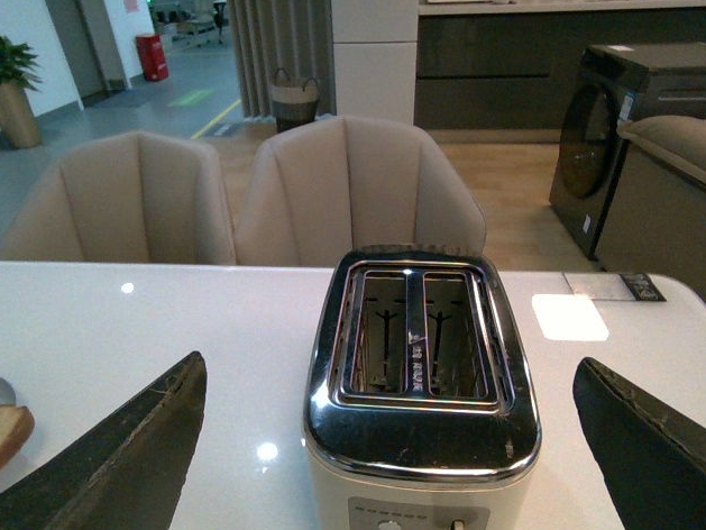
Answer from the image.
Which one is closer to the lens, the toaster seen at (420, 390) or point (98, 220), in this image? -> The toaster seen at (420, 390)
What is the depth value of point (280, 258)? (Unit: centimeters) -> Approximately 87.9cm
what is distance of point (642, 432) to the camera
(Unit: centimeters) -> Approximately 7.9cm
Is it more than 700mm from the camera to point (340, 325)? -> Nope
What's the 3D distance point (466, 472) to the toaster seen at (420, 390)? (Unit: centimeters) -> Approximately 6.0cm
